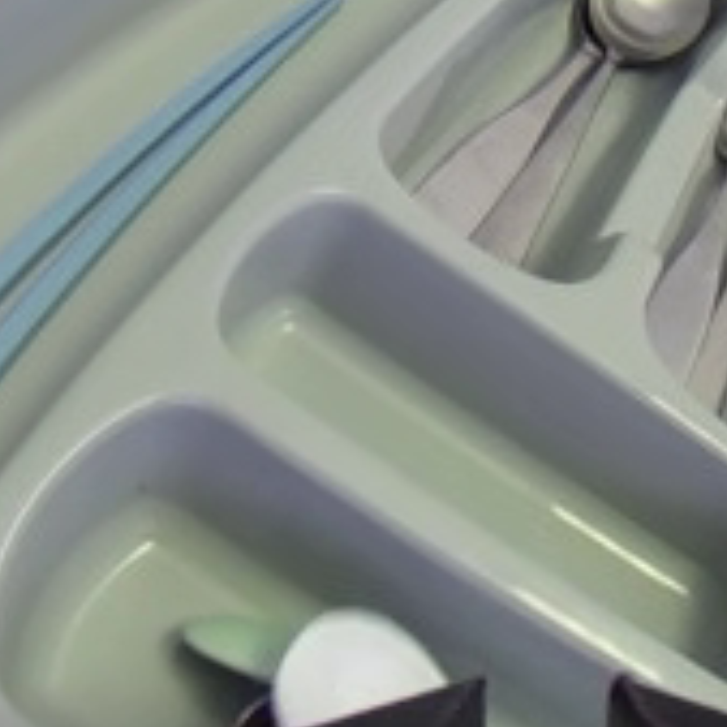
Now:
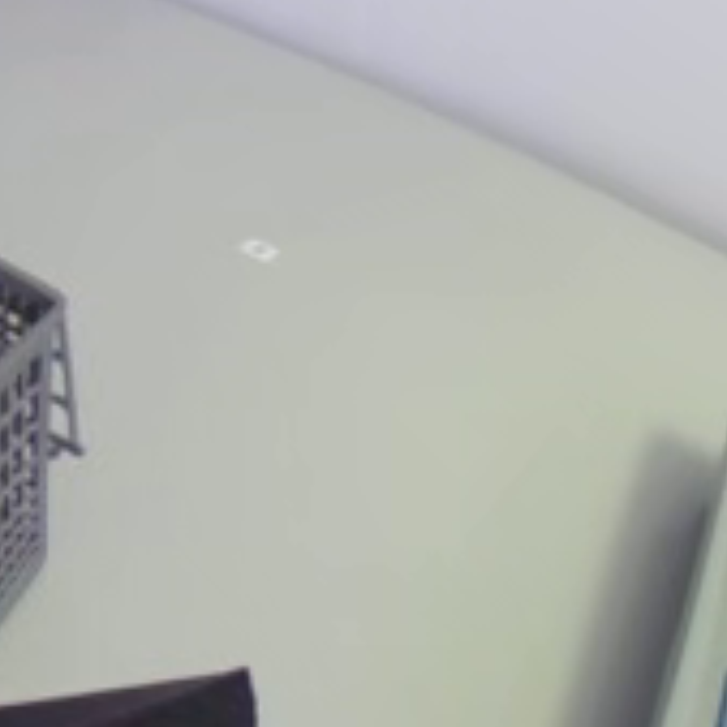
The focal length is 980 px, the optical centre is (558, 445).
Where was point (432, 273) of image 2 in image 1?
out of view
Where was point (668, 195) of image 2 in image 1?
out of view
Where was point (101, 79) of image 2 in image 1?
out of view
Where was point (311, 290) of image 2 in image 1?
out of view
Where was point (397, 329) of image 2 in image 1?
out of view
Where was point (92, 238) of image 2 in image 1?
out of view
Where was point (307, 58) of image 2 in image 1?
out of view
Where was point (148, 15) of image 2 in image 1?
out of view
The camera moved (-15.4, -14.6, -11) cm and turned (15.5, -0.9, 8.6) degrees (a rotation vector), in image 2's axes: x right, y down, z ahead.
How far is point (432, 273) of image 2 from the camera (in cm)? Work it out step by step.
In image 1: out of view, so can't triangulate
Estimated depth ≈ 54.9 cm
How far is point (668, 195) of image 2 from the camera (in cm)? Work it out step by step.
In image 1: out of view, so can't triangulate
Estimated depth ≈ 71.5 cm
